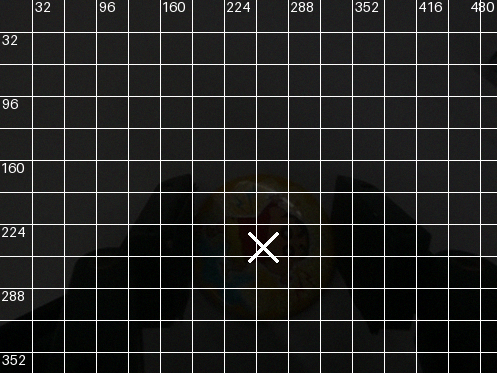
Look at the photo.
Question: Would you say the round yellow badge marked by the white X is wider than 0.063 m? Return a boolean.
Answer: false

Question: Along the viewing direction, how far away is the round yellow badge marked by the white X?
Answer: 0.087 m.

